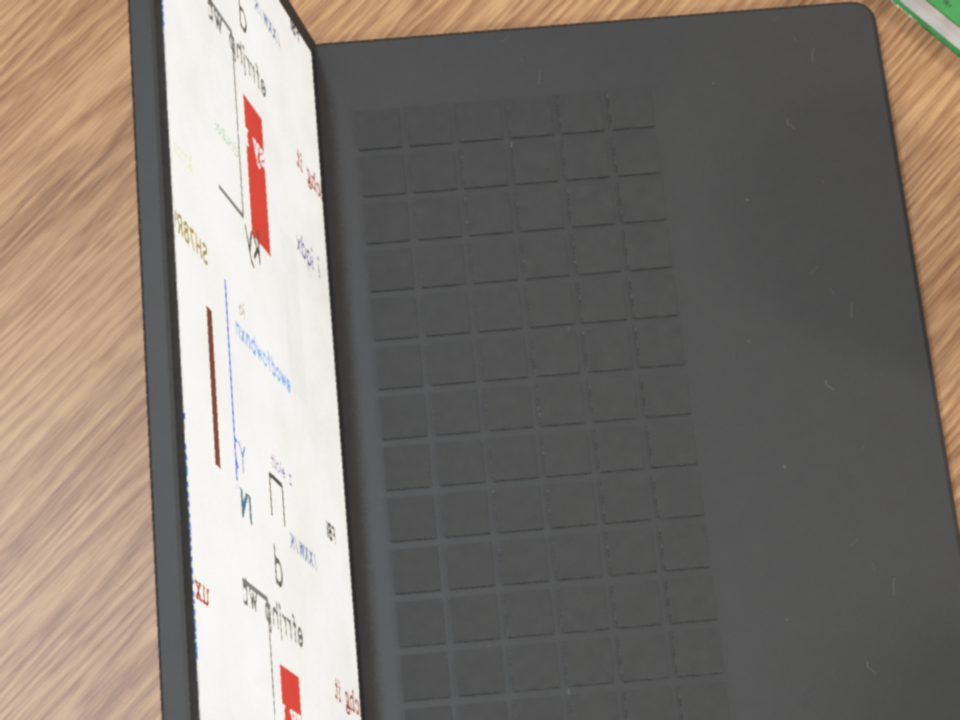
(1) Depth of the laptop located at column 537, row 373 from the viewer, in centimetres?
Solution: 88.6cm
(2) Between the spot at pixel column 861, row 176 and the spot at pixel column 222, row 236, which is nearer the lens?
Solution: The spot at pixel column 222, row 236
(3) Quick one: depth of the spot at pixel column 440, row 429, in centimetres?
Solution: 87.9cm
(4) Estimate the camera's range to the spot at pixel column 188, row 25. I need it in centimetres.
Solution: 75.4cm
